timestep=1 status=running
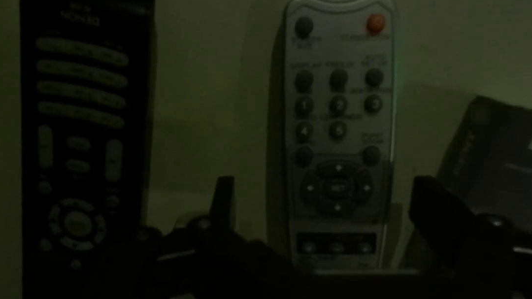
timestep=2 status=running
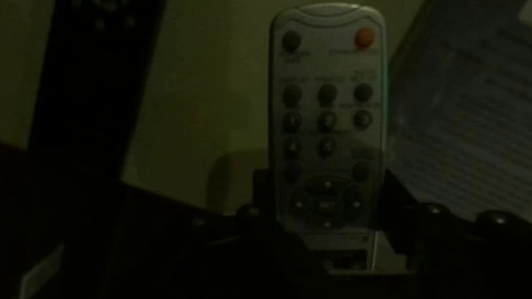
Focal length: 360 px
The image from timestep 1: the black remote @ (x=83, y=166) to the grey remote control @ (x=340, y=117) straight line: 10.3 cm.
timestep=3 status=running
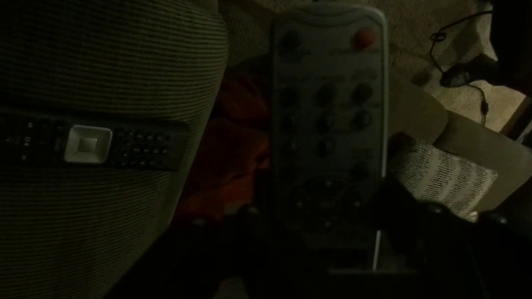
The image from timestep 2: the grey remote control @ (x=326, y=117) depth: 13.6 cm.
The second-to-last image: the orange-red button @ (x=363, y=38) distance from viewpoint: 13.2 cm.
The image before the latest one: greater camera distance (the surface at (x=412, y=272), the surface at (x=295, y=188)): The surface at (x=295, y=188).
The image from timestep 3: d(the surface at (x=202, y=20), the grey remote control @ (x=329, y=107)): 27.2 cm.
